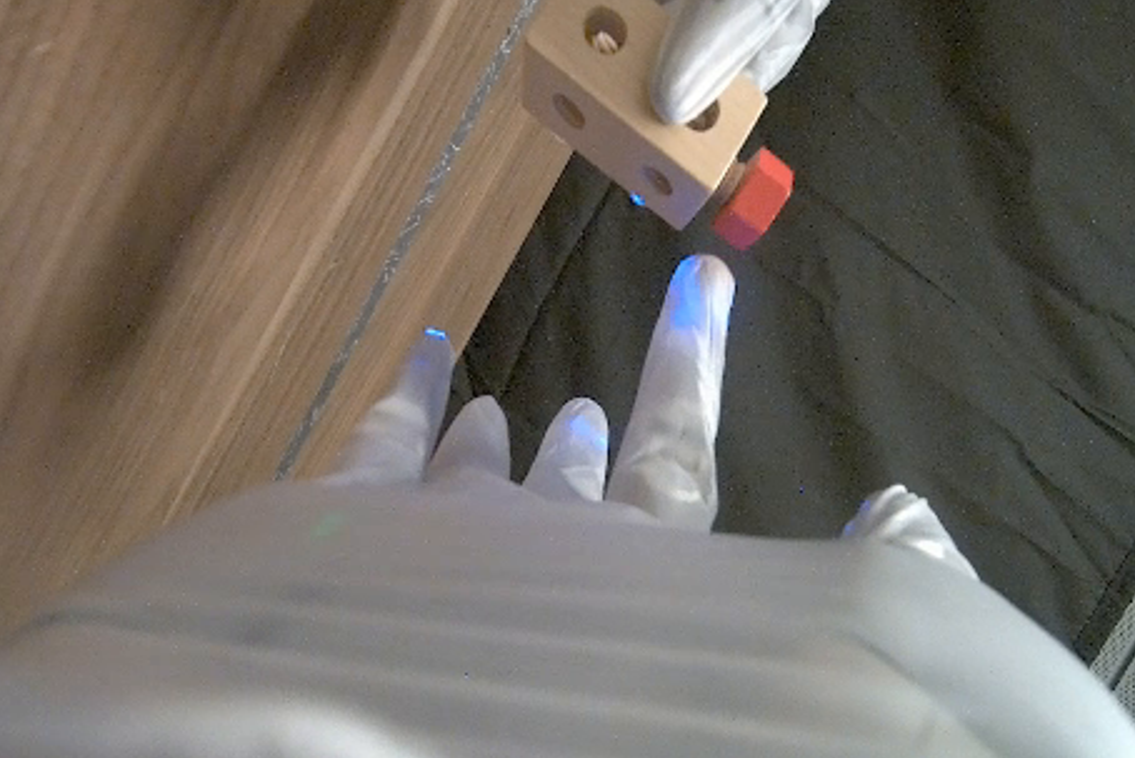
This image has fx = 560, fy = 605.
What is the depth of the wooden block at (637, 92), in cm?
14.6
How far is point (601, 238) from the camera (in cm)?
63.0
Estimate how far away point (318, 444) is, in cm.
41.1
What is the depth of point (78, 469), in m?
0.22
